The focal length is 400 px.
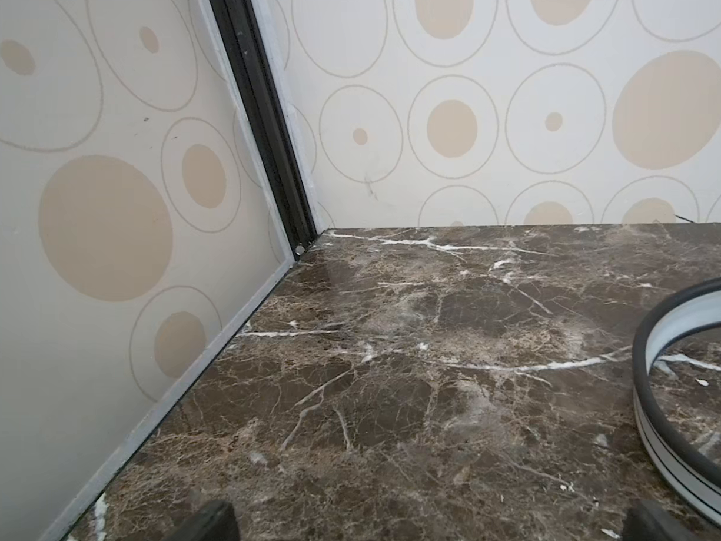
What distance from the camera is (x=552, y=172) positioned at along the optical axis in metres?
0.429

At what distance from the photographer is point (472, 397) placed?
25.0cm

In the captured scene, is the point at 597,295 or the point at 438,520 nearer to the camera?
the point at 438,520

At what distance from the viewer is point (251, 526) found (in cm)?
21.8

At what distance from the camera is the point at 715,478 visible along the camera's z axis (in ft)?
0.456

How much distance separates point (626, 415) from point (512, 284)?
0.152m

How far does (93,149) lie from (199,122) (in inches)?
4.49

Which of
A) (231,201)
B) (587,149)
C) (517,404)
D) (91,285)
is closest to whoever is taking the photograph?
(517,404)

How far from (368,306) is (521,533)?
218 mm

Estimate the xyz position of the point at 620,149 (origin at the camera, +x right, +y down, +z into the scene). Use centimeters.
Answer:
(28.2, -12.3, 39.2)

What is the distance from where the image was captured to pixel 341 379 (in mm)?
293

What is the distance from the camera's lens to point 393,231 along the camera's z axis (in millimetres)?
481

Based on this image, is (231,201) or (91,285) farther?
(231,201)

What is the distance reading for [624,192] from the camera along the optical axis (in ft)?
1.340

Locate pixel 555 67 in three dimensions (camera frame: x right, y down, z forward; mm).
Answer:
(200, -192, 384)

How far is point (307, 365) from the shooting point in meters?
0.315

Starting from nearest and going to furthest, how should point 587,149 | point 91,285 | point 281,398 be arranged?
point 281,398 < point 91,285 < point 587,149

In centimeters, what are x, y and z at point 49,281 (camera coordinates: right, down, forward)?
(-20.5, 0.9, 31.0)

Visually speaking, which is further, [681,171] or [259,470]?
[681,171]

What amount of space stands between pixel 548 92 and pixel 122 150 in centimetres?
39.4

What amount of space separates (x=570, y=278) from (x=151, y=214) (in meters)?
0.372

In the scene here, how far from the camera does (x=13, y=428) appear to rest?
28.7cm

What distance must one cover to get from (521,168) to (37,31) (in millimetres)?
415
